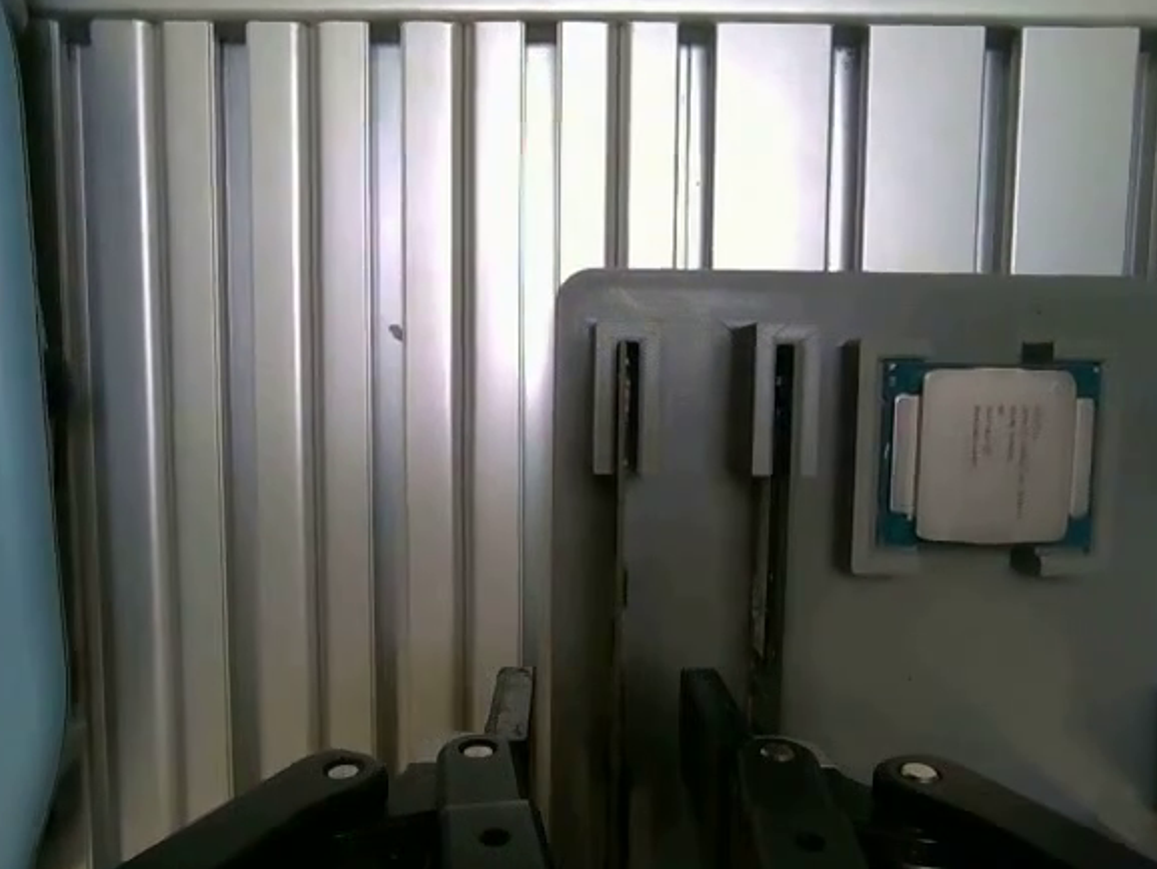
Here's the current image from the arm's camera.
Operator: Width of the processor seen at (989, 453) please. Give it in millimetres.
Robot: 51
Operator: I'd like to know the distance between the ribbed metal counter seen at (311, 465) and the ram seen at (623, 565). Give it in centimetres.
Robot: 8.8
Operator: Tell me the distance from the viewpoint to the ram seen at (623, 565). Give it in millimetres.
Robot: 204
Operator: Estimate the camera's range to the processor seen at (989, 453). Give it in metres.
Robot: 0.189
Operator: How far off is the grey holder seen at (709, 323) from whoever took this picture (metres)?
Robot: 0.201
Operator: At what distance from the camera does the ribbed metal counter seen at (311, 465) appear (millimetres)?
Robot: 215
